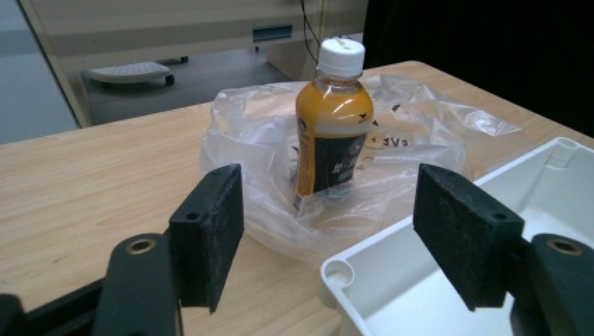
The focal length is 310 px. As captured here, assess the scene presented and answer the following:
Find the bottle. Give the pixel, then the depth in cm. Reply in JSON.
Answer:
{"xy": [334, 118], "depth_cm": 20.6}

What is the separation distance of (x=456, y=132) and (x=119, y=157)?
0.388m

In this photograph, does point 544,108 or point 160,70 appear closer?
point 544,108

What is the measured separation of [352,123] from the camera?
8.23 inches

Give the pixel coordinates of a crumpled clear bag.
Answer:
(422, 133)

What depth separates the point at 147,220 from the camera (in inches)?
11.27

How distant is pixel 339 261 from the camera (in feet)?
0.570

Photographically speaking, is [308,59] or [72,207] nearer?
[72,207]

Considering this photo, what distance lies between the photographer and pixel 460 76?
1406 mm

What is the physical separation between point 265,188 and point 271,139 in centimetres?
7.1

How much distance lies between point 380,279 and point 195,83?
6.005ft

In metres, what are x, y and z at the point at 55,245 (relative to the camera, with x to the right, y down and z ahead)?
(-0.209, 0.067, 0.260)

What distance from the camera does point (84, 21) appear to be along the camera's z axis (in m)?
1.079

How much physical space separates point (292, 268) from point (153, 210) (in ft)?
0.487

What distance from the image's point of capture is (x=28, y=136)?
1176 mm

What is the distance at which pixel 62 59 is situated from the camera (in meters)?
1.106

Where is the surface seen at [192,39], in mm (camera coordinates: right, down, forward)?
(-451, -553, 1303)

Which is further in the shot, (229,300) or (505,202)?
(505,202)

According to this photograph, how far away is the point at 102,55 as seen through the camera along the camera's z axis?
1.165m
